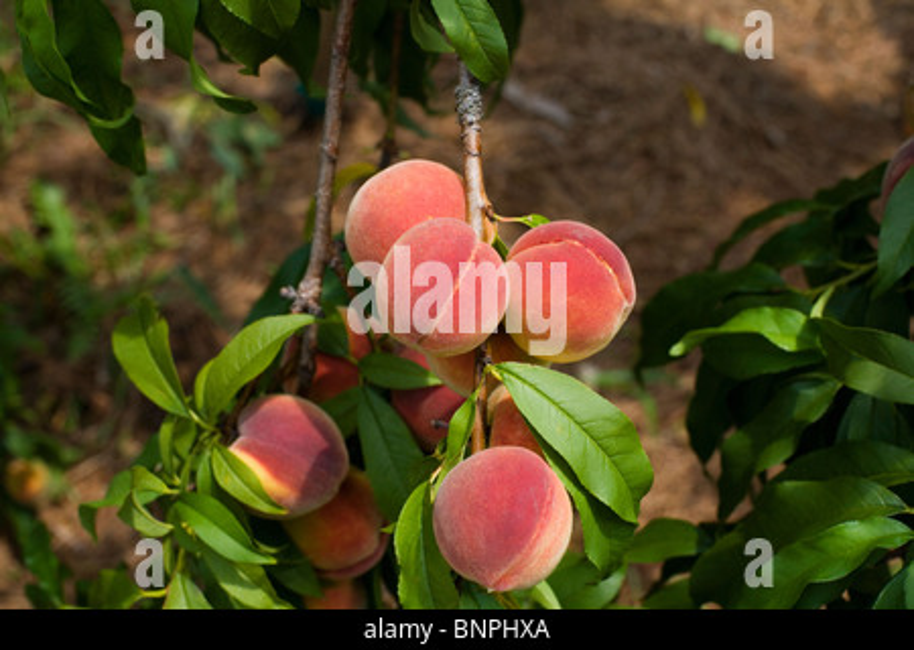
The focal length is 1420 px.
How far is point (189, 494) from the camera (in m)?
0.790
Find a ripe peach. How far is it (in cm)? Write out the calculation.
Position in the image: (502, 518)
Edge pixels: (486, 449), (518, 588)
Span in pixels = sqrt((518 - 486)^2 + (588 - 449)^2) = 143 px
Physical span ≈ 6.7 cm
Depth = focal length * physical span / span in pixels = 1420 * 6.7 / 143 = 66.5 cm
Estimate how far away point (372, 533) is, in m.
0.841
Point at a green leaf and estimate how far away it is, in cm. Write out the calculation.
Position in the image: (583, 433)
Edge pixels: (514, 364), (642, 494)
Span in pixels = sqrt((642 - 514)^2 + (494 - 364)^2) = 182 px
Physical span ≈ 8.9 cm
Depth = focal length * physical span / span in pixels = 1420 * 8.9 / 182 = 69.4 cm
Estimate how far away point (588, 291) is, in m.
0.694
